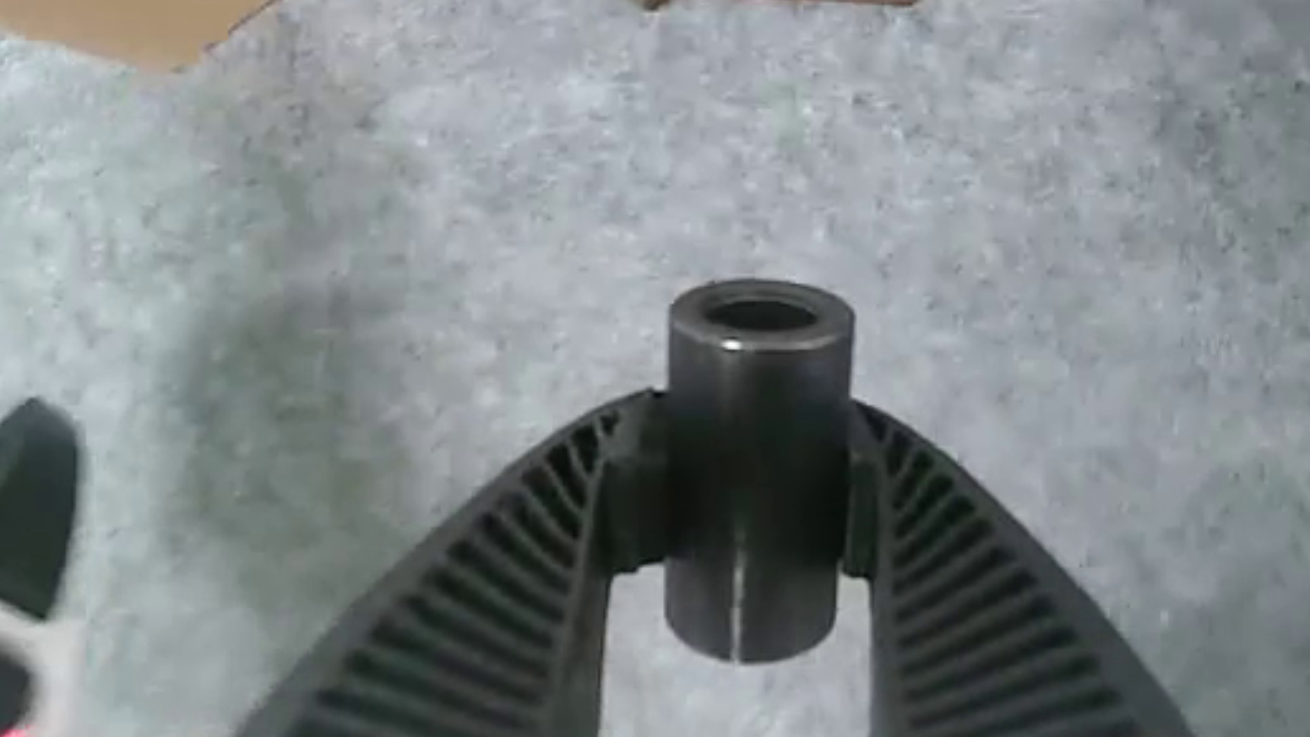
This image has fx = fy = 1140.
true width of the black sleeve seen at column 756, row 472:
0.02 m
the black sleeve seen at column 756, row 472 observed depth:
0.11 m
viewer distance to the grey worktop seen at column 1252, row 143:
0.26 m
